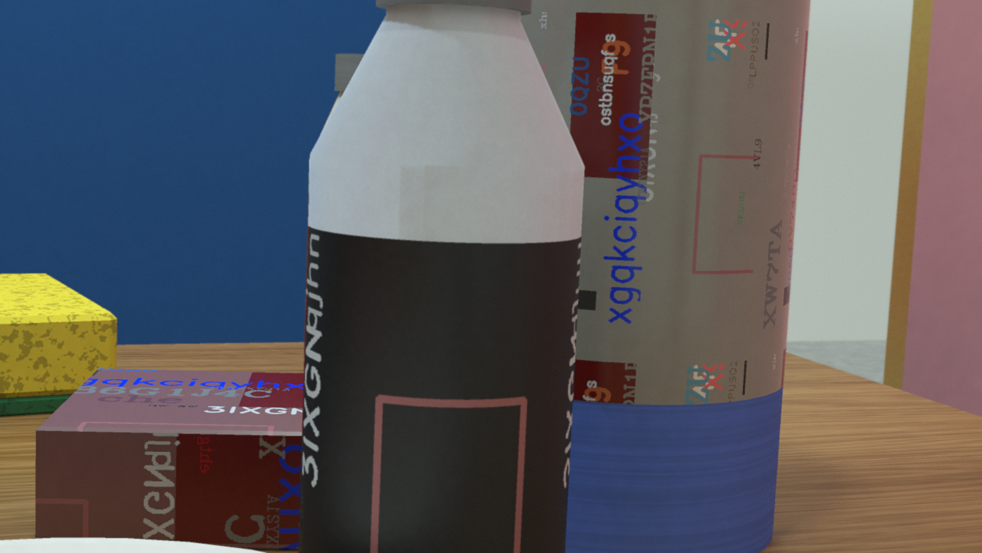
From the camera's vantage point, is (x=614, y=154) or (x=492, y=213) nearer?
(x=492, y=213)

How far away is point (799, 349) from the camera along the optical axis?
554.9 centimetres

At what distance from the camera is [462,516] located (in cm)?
24.7

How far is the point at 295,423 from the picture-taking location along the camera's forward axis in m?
0.33

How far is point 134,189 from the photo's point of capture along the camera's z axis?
89.8 centimetres

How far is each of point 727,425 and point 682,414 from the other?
0.044 feet

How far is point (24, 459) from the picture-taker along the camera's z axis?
392 millimetres

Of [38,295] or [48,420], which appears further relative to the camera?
[38,295]

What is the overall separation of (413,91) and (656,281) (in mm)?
89

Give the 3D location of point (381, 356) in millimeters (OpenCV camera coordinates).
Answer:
(-20, 14, 245)

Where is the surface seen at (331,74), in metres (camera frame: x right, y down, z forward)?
(-0.109, -0.139, 0.932)

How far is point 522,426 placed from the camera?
0.25 meters

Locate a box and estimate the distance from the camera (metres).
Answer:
(175, 459), 0.316 metres

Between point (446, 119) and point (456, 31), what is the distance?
0.71 inches

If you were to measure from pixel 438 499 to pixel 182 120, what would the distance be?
70.0 cm

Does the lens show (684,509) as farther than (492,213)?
Yes

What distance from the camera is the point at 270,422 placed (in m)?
0.33

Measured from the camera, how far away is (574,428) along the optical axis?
31.5 centimetres
